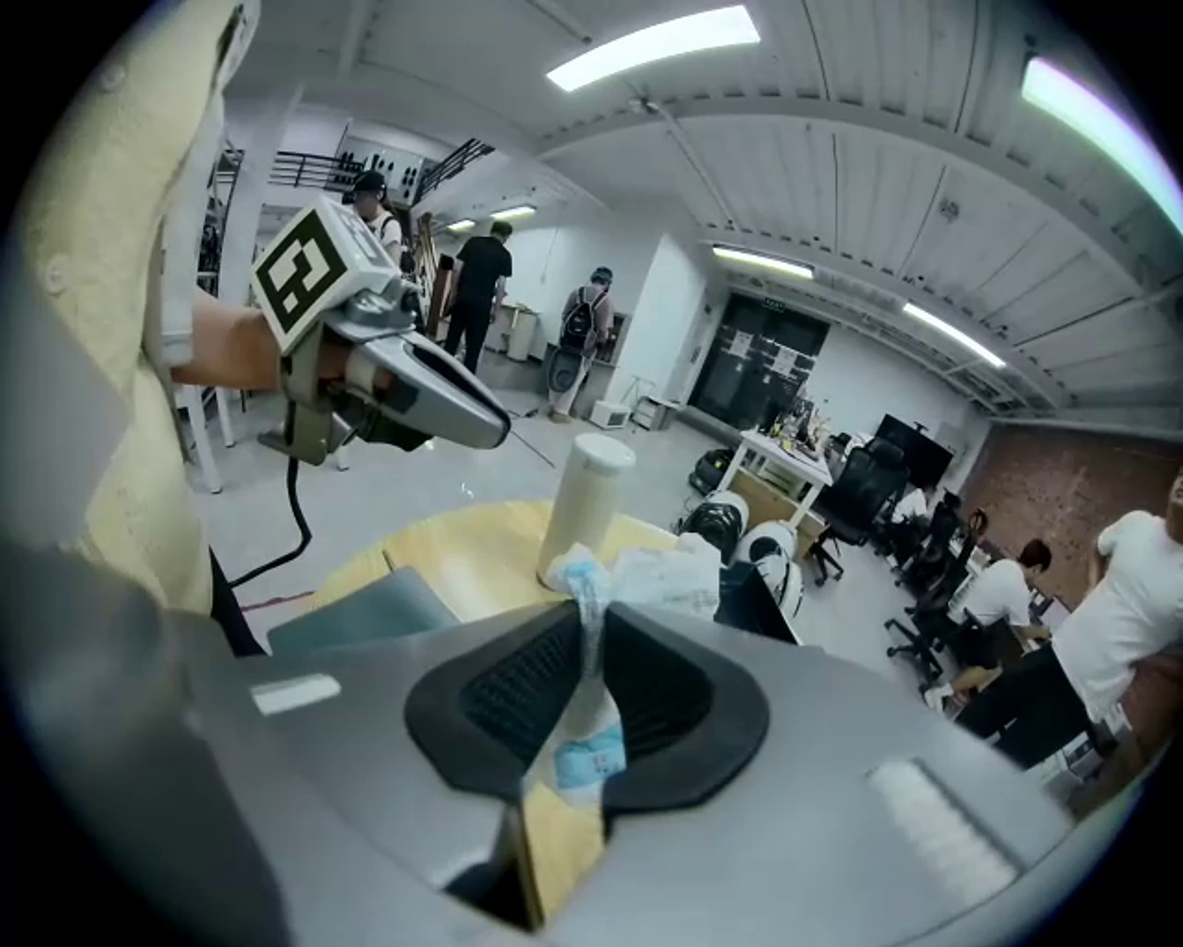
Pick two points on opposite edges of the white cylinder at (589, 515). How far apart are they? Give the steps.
Real size ≈ 5.9 cm
Edges: (554, 502), (611, 524)
Size in pixels = √((611 - 554)² + (524 - 502)²) = 61 px
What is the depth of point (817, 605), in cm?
150.3
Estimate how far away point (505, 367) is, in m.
3.627
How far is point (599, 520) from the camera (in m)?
0.259
